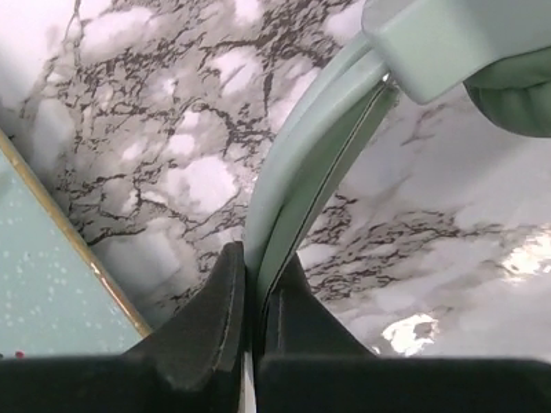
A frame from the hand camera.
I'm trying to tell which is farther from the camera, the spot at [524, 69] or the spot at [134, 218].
The farther one is the spot at [134, 218].
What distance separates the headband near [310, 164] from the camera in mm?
Somewhere near 113 millimeters.
